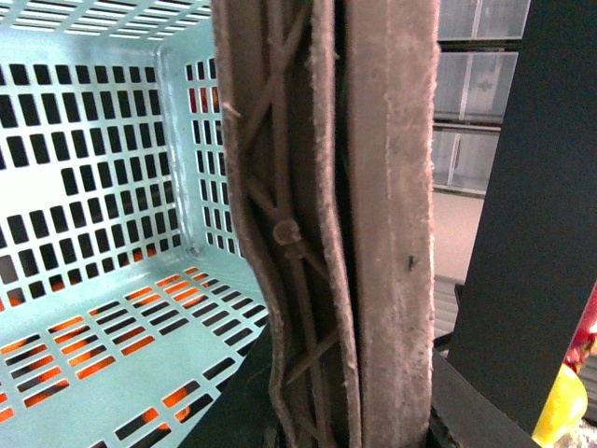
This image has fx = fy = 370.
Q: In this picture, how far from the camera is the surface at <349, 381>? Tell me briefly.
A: It's 2.7 inches away.
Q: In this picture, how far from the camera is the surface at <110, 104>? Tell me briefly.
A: It's 11.9 inches away.
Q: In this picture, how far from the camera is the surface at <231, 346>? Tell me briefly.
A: It's 11.1 inches away.
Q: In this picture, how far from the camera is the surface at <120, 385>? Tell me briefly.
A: It's 9.9 inches away.
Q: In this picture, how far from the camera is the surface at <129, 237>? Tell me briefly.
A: It's 13.5 inches away.
